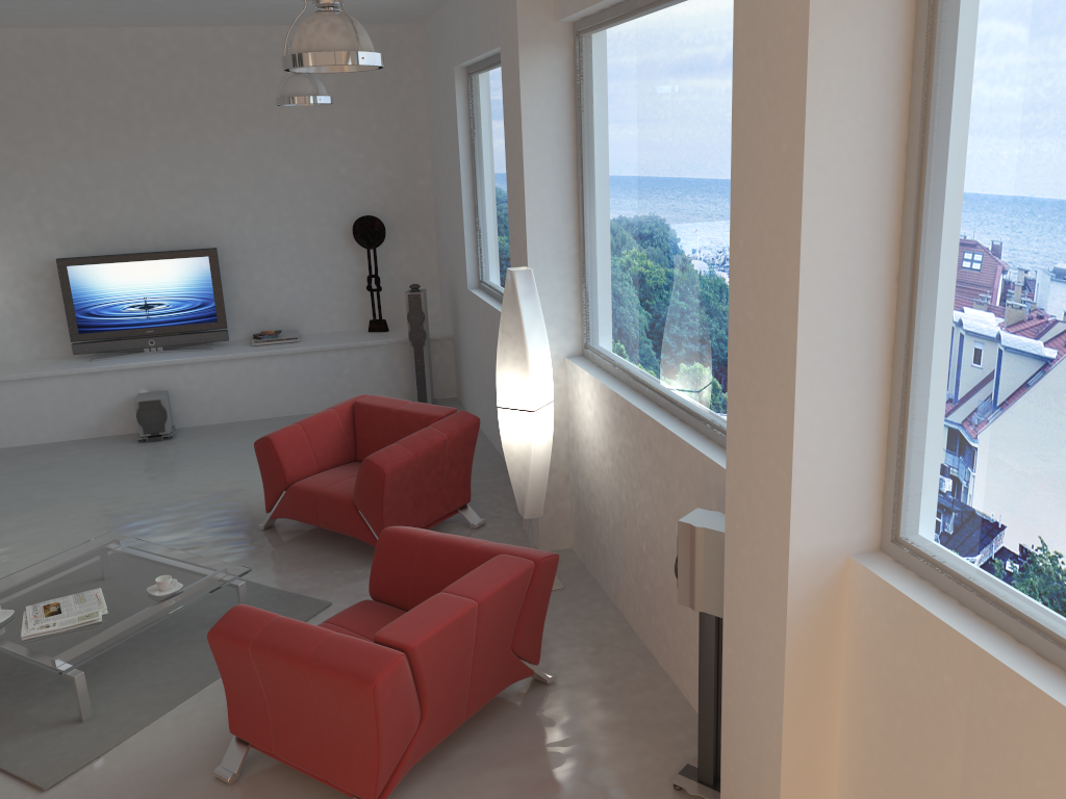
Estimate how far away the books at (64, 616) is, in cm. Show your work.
Endpoints: (21, 624), (106, 603)
Actual size: about 42.2 cm
Size in pixels = sqrt((106 - 21)^2 + (624 - 603)^2) = 88 px
Focal length: about 920 px
Depth = focal length * actual size / size in pixels = 920 * 42.2 / 88 = 441.2 cm
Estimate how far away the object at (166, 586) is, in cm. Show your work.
Endpoints: (146, 588), (182, 587)
Actual size: about 18.2 cm
Size in pixels = sqrt((182 - 146)^2 + (588 - 587)^2) = 36 px
Depth = focal length * actual size / size in pixels = 920 * 18.2 / 36 = 465.1 cm
